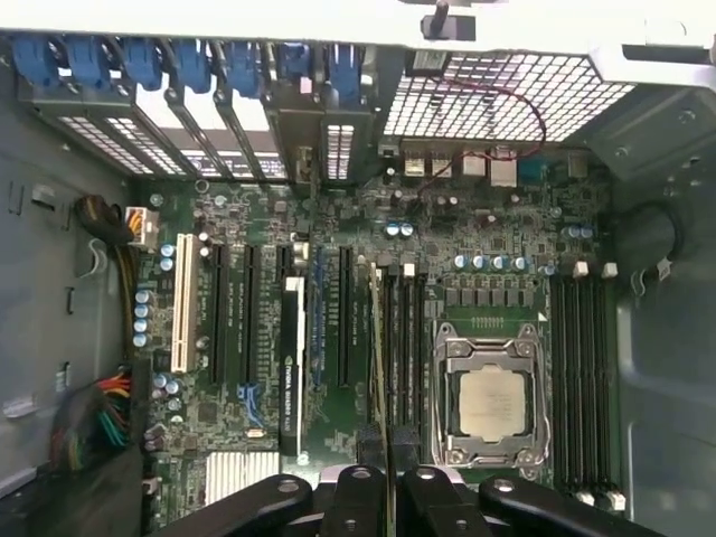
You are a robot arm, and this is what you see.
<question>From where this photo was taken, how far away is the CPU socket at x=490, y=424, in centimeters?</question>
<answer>About 28.4 centimeters.</answer>
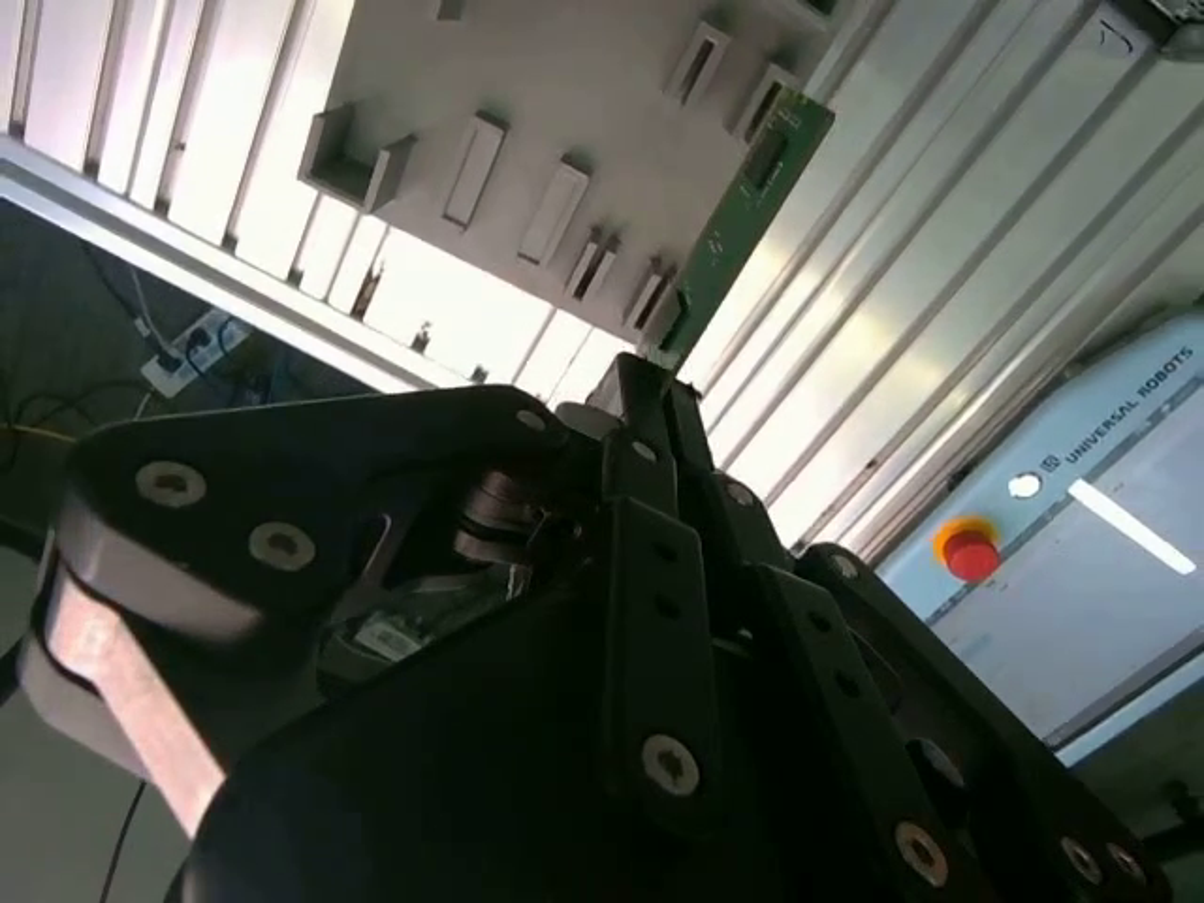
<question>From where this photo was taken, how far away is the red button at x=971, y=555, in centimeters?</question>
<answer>About 42.7 centimeters.</answer>
